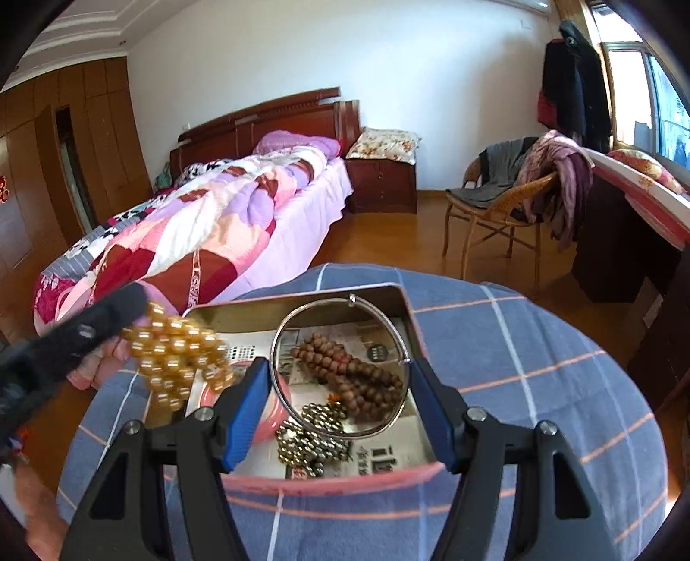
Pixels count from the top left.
Prompt: whats closer to the camera pixel (407, 159) or pixel (472, 375)
Use a full sentence.
Response: In the depth comparison of pixel (407, 159) and pixel (472, 375), the closer one is pixel (472, 375).

Prompt: what depth is pixel (392, 113) at
[m] Tell me briefly.
Response: The scene depth at pixel (392, 113) is 1.79 meters.

Prompt: From where this photo was taken, how far away is pixel (143, 129) in m? Tell me briefly.
Response: In camera coordinates, pixel (143, 129) has a depth of 2.15 meters.

